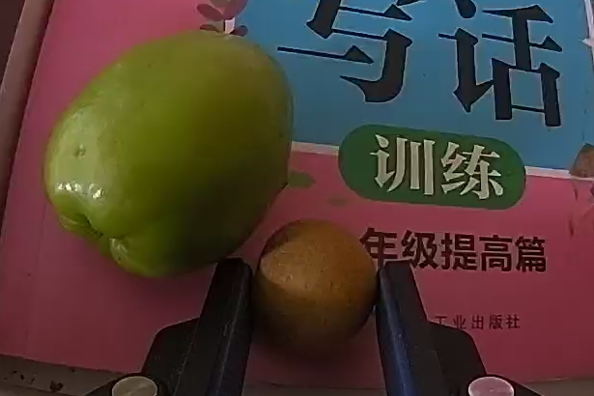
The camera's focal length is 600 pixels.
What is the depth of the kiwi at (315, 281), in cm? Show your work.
Actual span ≈ 2.8 cm
Edge pixels: (315, 219), (315, 358)
Span in the image = 358 - 219 = 139 px
Depth = focal length * actual span / span in the image = 600 * 2.8 / 139 = 12.1 cm
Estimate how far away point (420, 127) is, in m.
0.15
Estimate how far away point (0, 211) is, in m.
0.12
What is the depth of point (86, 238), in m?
0.11
